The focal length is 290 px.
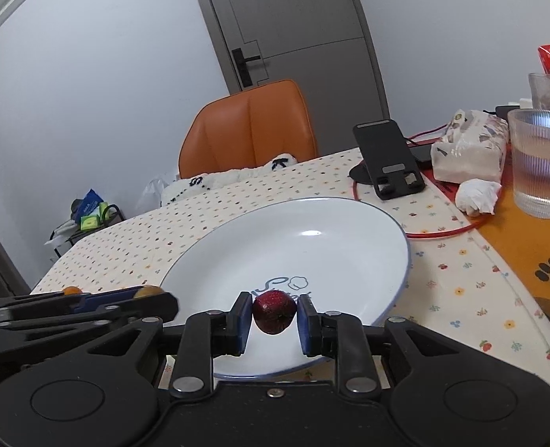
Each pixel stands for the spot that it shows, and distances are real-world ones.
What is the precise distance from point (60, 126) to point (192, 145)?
150.9 centimetres

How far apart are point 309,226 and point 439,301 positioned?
14.7 centimetres

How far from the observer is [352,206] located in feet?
0.877

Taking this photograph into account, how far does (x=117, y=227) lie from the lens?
1.879 feet

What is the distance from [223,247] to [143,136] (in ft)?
5.577

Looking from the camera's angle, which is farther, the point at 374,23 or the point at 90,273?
the point at 374,23

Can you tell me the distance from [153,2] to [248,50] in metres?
0.698

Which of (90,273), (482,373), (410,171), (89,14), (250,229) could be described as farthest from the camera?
(89,14)

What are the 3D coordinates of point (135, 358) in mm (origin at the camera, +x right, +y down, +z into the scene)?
(-35, 34, 62)

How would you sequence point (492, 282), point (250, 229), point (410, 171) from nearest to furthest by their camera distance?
point (492, 282) < point (250, 229) < point (410, 171)

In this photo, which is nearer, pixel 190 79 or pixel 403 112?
pixel 403 112

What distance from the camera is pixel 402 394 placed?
0.163 feet

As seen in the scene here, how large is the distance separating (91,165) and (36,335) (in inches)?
82.48

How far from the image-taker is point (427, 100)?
1.116 metres

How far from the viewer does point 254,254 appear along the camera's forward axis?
29.8 cm

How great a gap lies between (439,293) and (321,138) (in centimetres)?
164.5

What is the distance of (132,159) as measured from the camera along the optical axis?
1.756 m

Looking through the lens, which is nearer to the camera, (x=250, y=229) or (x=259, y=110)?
(x=250, y=229)

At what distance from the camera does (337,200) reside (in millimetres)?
281

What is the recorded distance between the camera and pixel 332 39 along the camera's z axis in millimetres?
1438

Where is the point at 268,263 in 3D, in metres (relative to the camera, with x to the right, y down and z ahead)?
(-0.006, 0.039, 0.284)

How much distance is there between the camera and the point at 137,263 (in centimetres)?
38.9

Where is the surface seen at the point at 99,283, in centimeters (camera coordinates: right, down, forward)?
(-25.9, 8.7, 37.4)
